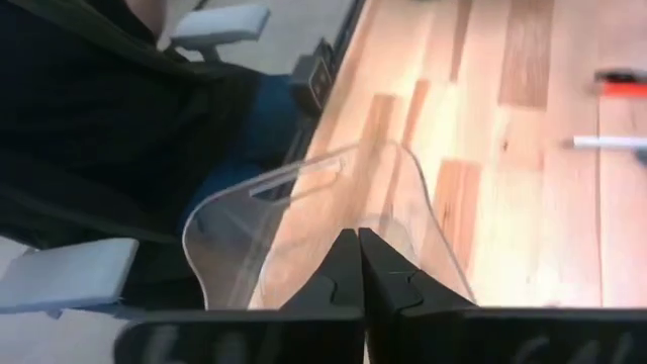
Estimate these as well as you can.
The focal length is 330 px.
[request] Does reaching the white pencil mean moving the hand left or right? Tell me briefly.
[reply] Easy: right.
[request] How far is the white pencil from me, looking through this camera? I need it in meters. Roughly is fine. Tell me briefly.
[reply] About 0.29m from the camera.
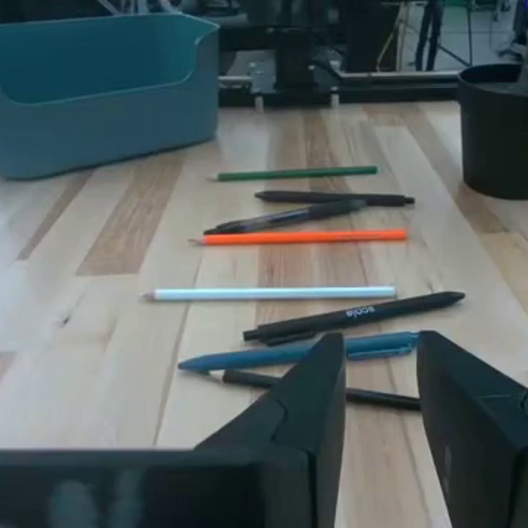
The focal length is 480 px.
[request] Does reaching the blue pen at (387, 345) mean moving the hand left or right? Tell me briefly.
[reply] Easy: right.
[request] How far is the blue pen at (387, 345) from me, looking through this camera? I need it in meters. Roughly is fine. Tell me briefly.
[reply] About 0.28m from the camera.
